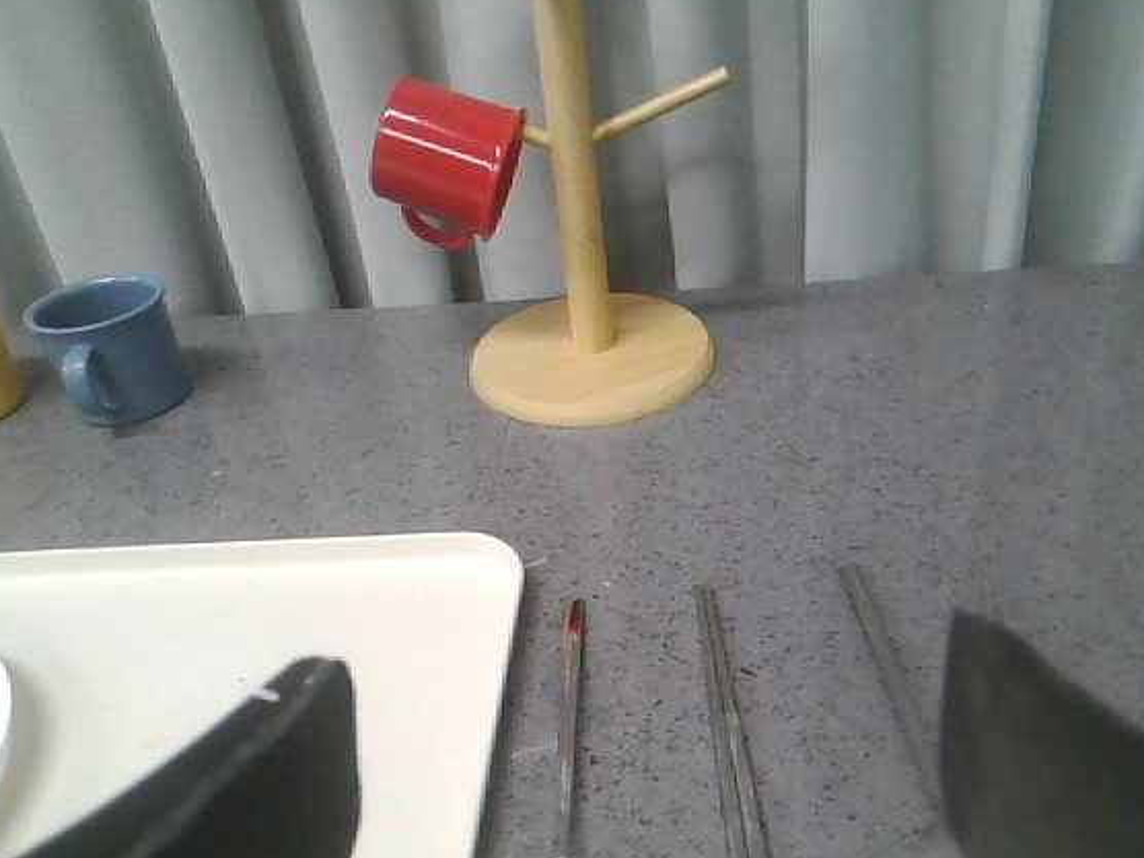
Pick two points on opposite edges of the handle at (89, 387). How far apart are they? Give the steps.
Physical span ≈ 4.2 cm
Edges: (71, 348), (102, 415)
Span in pixels = √((102 − 71)² + (415 − 348)²) = 74 px
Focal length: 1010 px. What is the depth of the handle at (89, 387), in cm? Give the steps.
Distance = focal length × physical span / span in pixels = 1010 × 4.2 / 74 = 57.3 cm
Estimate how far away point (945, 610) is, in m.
0.424
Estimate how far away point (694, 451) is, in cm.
53.2
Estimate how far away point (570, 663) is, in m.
0.408
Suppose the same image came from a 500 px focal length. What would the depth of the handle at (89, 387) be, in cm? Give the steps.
Distance = focal length × physical span / span in pixels = 500 × 4.2 / 74 = 28.4 cm
